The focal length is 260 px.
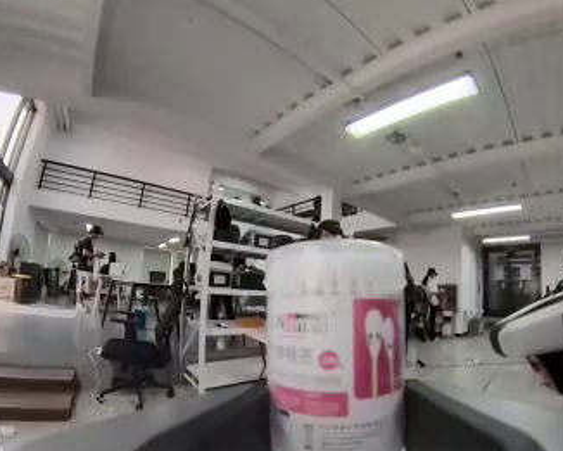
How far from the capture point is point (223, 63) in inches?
83.51

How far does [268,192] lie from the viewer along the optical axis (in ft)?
31.20

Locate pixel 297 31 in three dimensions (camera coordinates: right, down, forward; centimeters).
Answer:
(7.3, -144.8, 173.7)

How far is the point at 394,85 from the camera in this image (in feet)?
6.78

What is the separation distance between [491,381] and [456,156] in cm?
293.3

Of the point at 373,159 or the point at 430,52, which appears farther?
the point at 373,159

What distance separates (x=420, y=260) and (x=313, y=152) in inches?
144.93

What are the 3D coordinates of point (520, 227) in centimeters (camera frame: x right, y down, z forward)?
(561.1, -12.6, 458.7)

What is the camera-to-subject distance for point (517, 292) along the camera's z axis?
14.817 feet

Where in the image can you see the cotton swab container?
[335,358]

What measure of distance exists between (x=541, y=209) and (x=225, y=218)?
601.4cm

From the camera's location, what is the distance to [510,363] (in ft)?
8.32

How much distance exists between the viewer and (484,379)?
2198 millimetres

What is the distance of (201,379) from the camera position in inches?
80.02

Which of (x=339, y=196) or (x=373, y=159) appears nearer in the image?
(x=373, y=159)

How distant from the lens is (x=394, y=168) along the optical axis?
358.7cm

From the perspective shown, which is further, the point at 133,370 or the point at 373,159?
the point at 373,159

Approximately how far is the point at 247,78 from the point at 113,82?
1.38 metres
